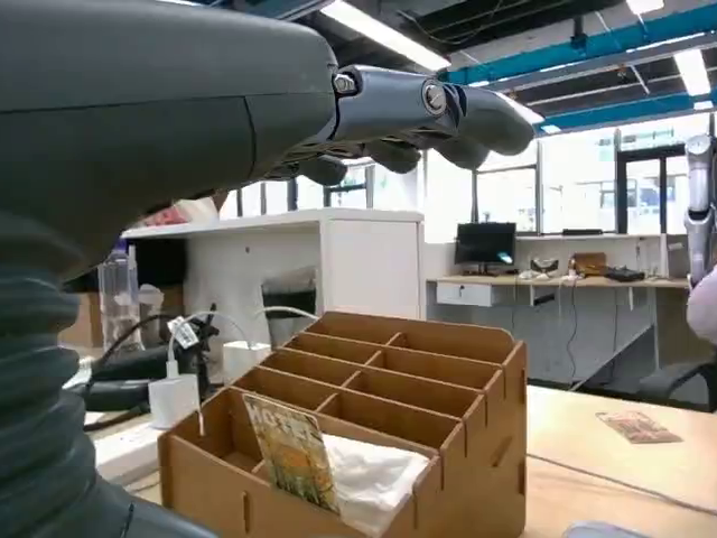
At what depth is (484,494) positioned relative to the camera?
0.934ft

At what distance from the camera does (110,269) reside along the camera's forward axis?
0.904 metres

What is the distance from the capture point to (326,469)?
0.759ft

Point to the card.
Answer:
(290,448)

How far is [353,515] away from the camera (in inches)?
9.55
